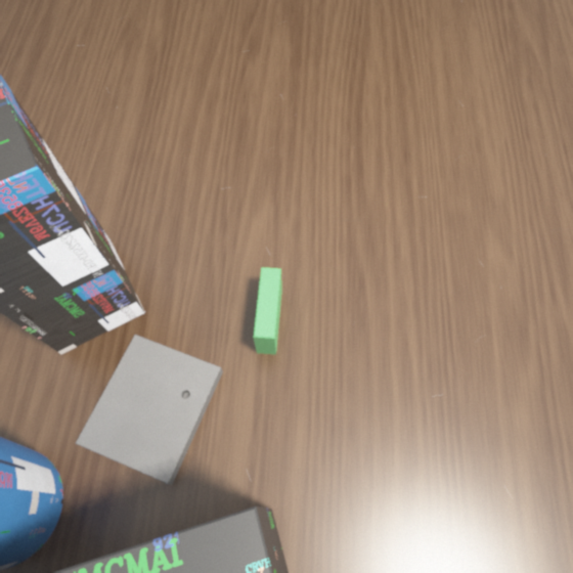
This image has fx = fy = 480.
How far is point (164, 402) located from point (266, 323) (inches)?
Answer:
3.7
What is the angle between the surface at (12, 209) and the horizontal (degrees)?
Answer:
90
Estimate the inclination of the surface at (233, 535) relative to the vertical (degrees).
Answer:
90
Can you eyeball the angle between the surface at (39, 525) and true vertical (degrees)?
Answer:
4
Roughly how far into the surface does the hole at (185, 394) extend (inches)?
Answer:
0.3
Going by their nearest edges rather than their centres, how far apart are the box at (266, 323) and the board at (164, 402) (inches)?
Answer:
1.2
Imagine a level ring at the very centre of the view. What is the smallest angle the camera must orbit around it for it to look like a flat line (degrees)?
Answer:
65
